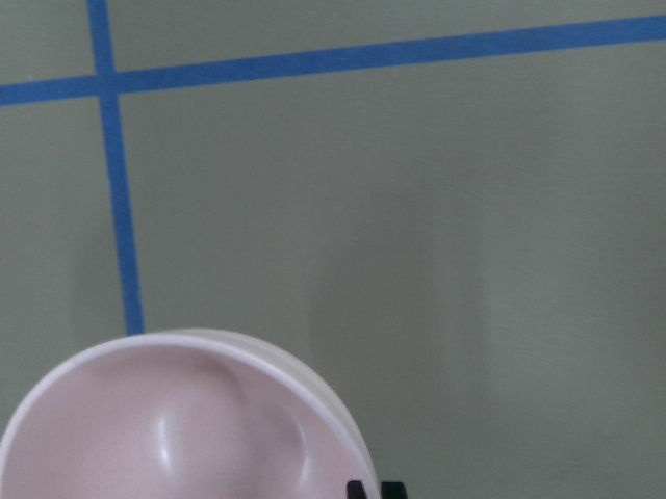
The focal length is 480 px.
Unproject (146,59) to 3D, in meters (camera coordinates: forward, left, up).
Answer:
(0.226, 0.088, 0.089)

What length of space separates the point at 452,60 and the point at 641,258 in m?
0.118

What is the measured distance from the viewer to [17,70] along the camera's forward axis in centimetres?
23.5

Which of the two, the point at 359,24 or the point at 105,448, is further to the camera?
the point at 359,24

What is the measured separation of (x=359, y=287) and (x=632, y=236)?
0.393ft

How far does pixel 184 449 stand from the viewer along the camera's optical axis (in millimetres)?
200

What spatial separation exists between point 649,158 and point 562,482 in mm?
150

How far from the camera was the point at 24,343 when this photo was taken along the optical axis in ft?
0.819

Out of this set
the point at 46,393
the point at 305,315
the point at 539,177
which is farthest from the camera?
the point at 305,315

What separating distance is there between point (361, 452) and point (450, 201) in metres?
0.114

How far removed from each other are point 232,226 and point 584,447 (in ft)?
0.629

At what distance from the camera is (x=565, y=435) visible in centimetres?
21.8

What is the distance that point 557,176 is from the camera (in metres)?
0.207

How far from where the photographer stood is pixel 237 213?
0.228 m

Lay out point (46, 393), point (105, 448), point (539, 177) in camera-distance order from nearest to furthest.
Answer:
point (46, 393)
point (105, 448)
point (539, 177)

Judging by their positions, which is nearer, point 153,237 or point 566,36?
point 566,36

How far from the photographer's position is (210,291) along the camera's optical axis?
0.767ft

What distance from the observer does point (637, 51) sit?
0.650ft

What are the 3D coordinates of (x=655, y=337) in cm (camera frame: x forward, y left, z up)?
(20.9, -14.1, -3.9)

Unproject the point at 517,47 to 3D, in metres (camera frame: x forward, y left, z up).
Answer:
(0.204, -0.079, 0.086)

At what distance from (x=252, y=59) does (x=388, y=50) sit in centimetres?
6.2

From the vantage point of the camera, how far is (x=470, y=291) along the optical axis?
0.713ft

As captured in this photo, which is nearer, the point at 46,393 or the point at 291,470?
the point at 46,393
